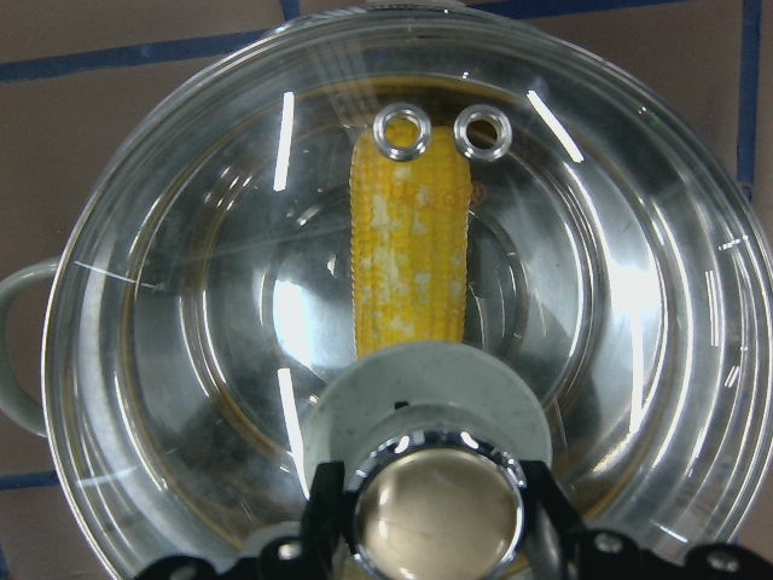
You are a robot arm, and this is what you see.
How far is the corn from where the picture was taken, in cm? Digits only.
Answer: 22
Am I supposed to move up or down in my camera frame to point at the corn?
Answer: up
